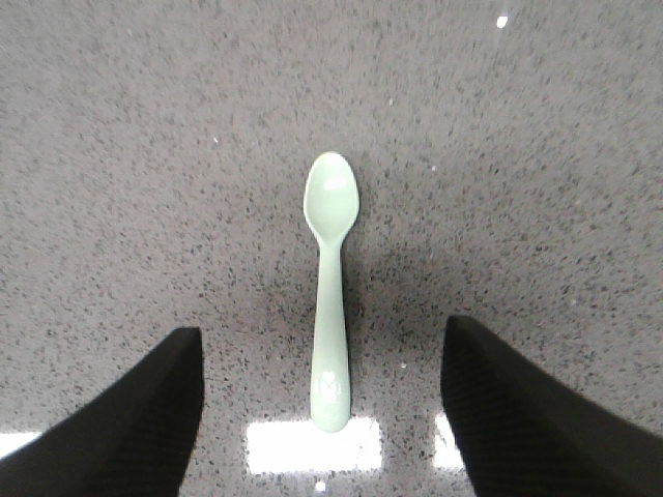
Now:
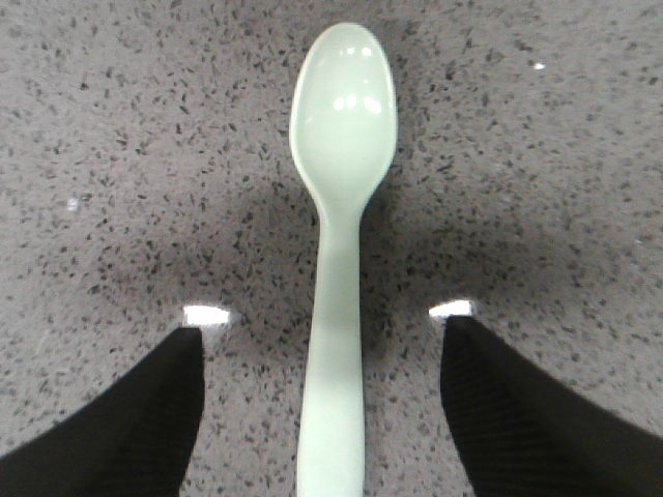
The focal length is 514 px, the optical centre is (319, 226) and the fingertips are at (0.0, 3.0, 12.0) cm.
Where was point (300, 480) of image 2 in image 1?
[312, 398]
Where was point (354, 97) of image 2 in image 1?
[335, 184]
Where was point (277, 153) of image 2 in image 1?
[298, 219]
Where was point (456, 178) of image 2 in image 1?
[394, 226]
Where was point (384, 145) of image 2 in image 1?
[352, 206]
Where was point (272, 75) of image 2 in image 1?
[296, 179]
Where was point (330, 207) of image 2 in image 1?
[324, 239]
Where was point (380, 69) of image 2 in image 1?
[347, 172]
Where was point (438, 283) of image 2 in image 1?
[389, 284]
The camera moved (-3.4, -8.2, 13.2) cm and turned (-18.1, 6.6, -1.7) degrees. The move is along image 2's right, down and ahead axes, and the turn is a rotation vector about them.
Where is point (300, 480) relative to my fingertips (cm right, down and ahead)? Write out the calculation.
Same point in image 1: (312, 398)
Lens distortion: small
Corrected for the turn = (312, 398) rotated by (18.1, -6.6, 1.7) degrees = (251, 229)
Parallax in y = 229 − 480 = -251 px
Pixels from centre = 229 − 226 = 3 px
Depth = (focal length × move down − pixels from centre × move ahead) ÷ parallax = (514 × (-8.2) − 3 × 13.2) ÷ (-251) = (-4214.8 − 39.6) ÷ (-251) = -4254.4 ÷ (-251) = 16.9 cm
Right of the camera = (x − centre x) × depth ÷ focal length = (300 − 319) × 16.9 ÷ 514 = -0.6 cm
Down from the camera = (y − centre y) × depth ÷ focal length = (480 − 226) × 16.9 ÷ 514 = 8.4 cm
Offset = (right, down, depth) − fingertips = (-0.6, 8.4, 16.9) − (0.0, 3.0, 12.0) = (-0.6, 5.4, 4.9) cm
Between the fingers? no
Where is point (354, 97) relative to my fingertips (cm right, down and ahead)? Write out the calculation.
Same point in image 1: (335, 184)
Lens distortion: small
Corrected for the turn = (335, 184) rotated by (18.1, -6.6, 1.7) degrees = (278, 9)
Parallax in y = 9 − 97 = -88 px
Pixels from centre = 9 − 226 = -217 px
Depth = (focal length × move down − pixels from centre × move ahead) ÷ parallax = (514 × (-8.2) − (-217) × 13.2) ÷ (-88) = (-4214.8 − (-2864.4)) ÷ (-88) = -1350.4 ÷ (-88) = 15.3 cm
Right of the camera = (x − centre x) × depth ÷ focal length = (354 − 319) × 15.3 ÷ 514 = 1.0 cm
Down from the camera = (y − centre y) × depth ÷ focal length = (97 − 226) × 15.3 ÷ 514 = -3.8 cm
Offset = (right, down, depth) − fingertips = (1.0, -3.8, 15.3) − (0.0, 3.0, 12.0) = (1.0, -6.8, 3.3) cm
Between the fingers? no
